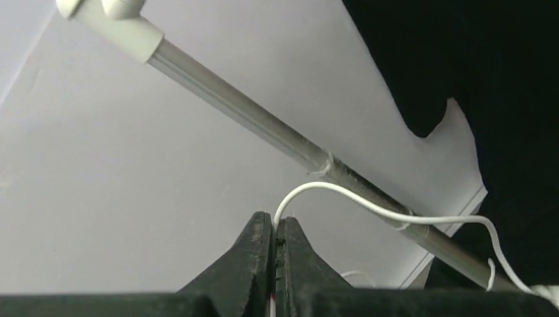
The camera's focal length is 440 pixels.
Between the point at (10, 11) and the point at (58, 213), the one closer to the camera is the point at (10, 11).
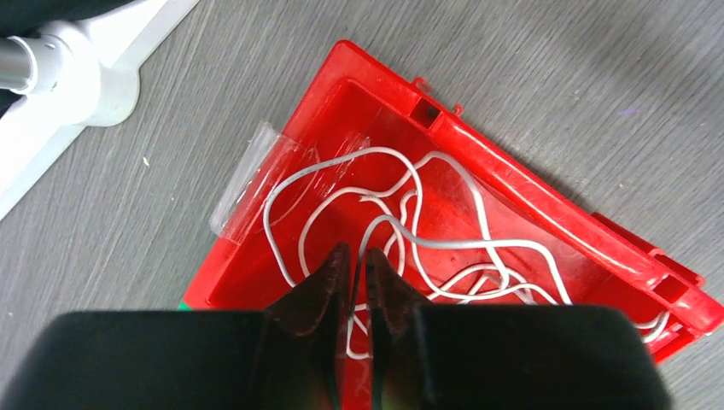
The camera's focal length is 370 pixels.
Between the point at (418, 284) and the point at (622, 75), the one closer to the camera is the point at (622, 75).
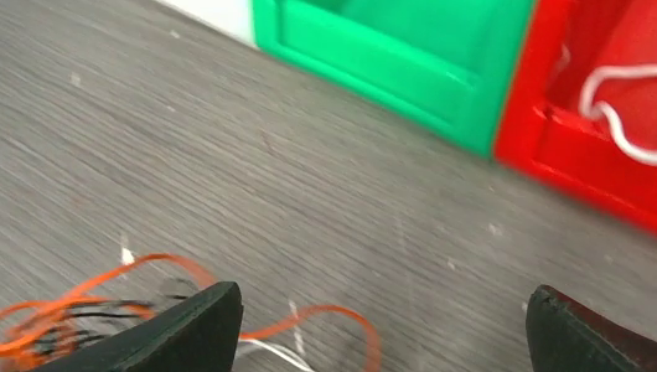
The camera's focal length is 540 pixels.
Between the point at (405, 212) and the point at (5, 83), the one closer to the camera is the point at (405, 212).
